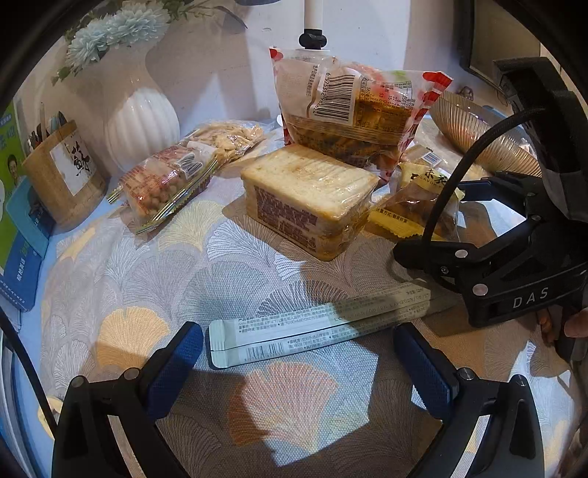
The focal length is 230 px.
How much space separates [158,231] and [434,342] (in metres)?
0.196

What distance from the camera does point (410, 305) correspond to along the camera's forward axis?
108mm

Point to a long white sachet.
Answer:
(320, 334)

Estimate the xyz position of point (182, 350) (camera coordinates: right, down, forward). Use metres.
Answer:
(-0.048, 0.039, 0.081)

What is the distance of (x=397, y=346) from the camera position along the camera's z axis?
9.3cm

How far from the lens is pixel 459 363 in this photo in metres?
0.088

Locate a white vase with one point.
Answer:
(143, 121)

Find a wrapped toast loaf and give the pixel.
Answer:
(308, 206)

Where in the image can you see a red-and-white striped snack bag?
(348,110)

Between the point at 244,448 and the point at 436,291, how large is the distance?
0.130m

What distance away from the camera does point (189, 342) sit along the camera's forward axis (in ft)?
0.289

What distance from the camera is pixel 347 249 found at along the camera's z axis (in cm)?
13.5

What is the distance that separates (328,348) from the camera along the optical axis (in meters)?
0.100

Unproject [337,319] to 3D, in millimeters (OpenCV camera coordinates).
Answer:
(20, 30, 105)

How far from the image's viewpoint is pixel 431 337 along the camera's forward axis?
9.9cm

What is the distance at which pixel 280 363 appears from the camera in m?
0.097

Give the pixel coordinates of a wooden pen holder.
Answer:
[61,172]
